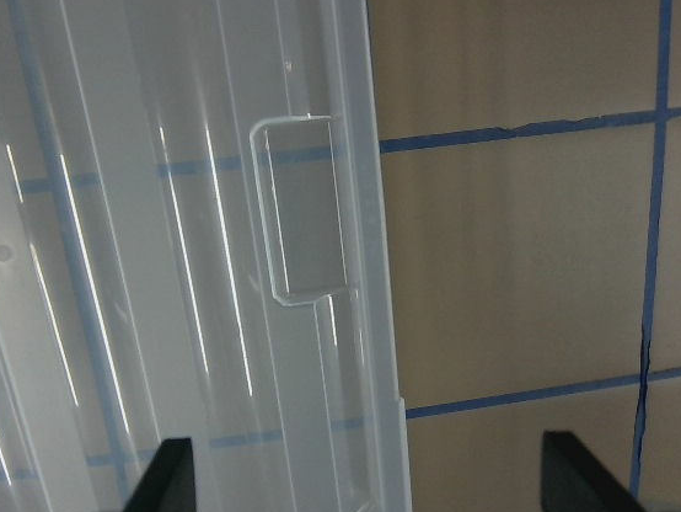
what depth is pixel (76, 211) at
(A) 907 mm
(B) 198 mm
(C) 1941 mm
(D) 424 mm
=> D
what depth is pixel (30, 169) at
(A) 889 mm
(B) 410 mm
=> B
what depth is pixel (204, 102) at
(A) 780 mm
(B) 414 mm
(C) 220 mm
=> B
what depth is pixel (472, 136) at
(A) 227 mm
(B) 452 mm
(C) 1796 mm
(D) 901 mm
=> B
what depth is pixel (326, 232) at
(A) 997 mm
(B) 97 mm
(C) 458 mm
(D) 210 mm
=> C
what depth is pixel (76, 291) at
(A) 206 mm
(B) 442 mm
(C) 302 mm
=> B
